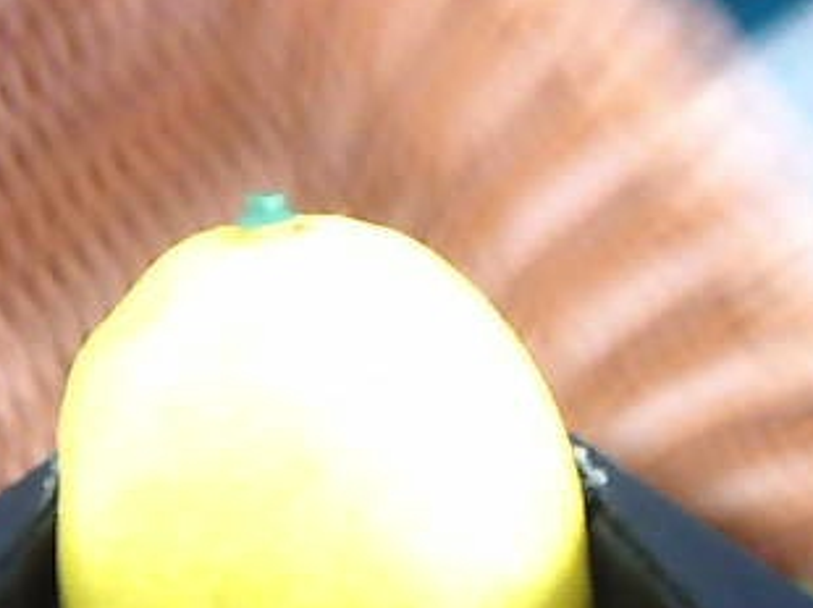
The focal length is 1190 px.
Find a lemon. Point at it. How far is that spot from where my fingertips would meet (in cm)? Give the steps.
Where the fingertips would meet: pixel (333, 526), depth ≈ 12.3 cm
Lemon: pixel (323, 577), depth ≈ 9.2 cm
Ahead = object depth - fingertip depth = 9.2 - 12.3 = -3.1 cm
Right of the fingertips ≈ -0.1 cm
Down from the fingertips ≈ -0.4 cm
Straight-line distance = √(ahead² + right² + down²) = √((-3.1)² + (-0.1)² + (-0.4)²) = 3.1 cm
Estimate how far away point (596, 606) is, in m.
0.111
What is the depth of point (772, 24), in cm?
25.8
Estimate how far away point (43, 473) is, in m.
0.119
